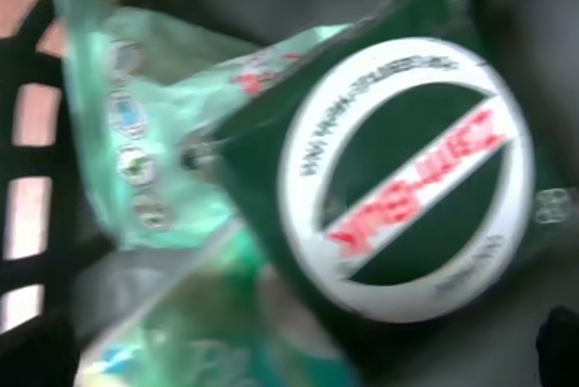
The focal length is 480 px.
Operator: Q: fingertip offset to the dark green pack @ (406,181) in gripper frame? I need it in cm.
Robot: Right 2.3 centimetres, up 2.5 centimetres and forward 1.8 centimetres.
